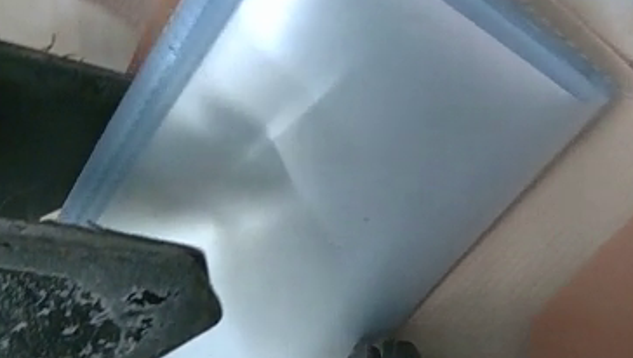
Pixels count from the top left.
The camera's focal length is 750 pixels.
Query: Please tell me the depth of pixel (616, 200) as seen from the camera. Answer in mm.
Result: I'd estimate 123 mm.
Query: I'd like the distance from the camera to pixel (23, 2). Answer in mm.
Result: Approximately 196 mm.
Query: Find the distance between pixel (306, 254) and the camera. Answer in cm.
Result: I'd estimate 14.5 cm.
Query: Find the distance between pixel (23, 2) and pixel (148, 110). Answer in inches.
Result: About 2.8 in.
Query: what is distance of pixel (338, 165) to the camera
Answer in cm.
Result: Approximately 13.7 cm.
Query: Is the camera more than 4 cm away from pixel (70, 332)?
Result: yes
